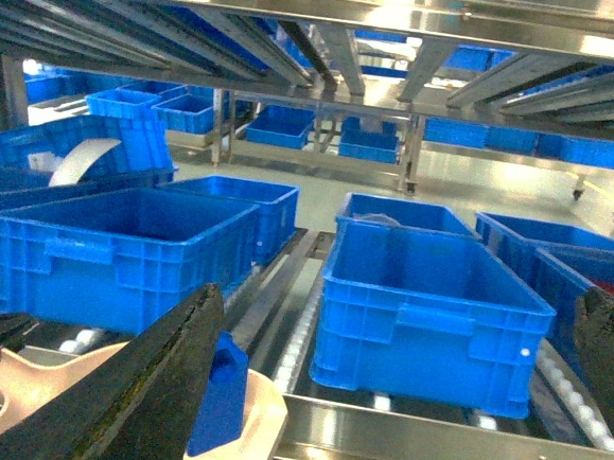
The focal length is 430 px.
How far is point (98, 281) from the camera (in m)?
0.651
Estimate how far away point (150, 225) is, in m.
1.074
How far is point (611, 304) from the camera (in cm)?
9.0
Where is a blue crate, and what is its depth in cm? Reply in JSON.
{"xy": [421, 305], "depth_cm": 56.9}
